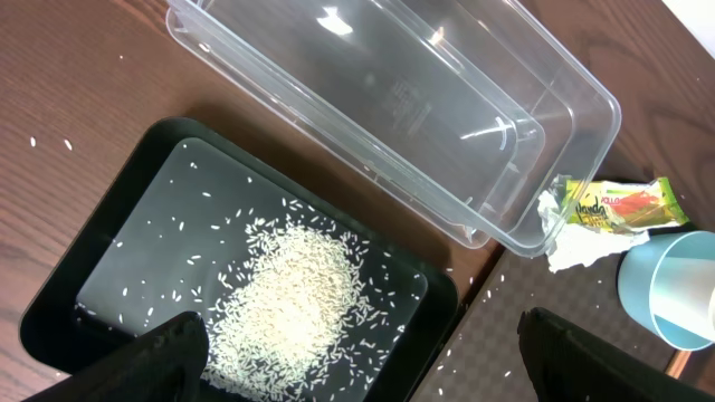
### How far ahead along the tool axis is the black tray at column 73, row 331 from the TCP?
4.9 inches.

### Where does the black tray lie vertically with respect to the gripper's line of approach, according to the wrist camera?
5.1 inches down.

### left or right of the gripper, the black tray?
Left.

